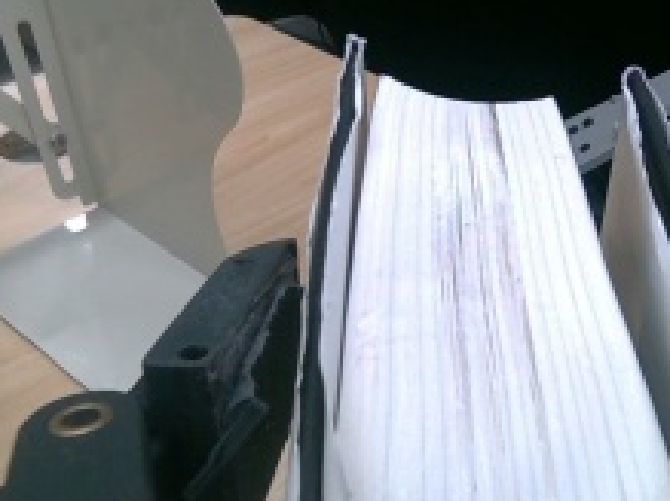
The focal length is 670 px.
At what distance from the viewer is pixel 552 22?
1054mm

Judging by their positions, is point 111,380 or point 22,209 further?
point 22,209

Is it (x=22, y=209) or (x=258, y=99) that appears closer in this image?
(x=22, y=209)

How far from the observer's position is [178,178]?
1.121 feet

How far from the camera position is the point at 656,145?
106 millimetres

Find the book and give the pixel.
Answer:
(491, 343)

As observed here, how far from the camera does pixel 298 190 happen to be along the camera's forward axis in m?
0.441

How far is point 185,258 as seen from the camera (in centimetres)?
37.9

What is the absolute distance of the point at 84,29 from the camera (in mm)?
327

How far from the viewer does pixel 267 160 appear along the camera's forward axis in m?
0.466

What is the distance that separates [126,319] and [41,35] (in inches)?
5.76

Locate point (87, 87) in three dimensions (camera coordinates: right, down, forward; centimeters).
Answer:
(-12.3, -8.3, 35.3)

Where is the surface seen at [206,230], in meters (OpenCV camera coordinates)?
(-0.064, -0.010, 0.350)

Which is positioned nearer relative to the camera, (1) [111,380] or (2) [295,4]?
(1) [111,380]

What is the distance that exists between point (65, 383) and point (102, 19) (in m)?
0.166

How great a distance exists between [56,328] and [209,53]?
0.162 m

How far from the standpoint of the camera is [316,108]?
0.521 m

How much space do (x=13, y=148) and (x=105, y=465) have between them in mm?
444
